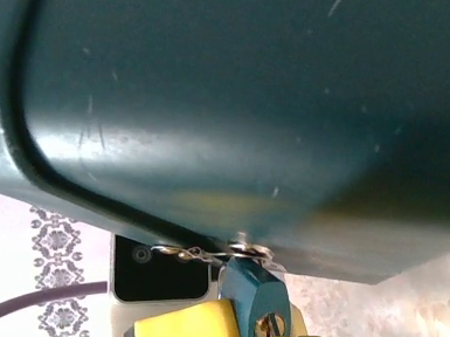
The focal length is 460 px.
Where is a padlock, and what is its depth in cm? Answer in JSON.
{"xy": [255, 296], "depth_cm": 11.0}
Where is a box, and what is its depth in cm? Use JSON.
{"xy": [270, 76], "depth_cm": 5.4}
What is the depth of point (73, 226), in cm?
72.1
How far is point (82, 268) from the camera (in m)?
0.710
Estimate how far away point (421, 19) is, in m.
0.053
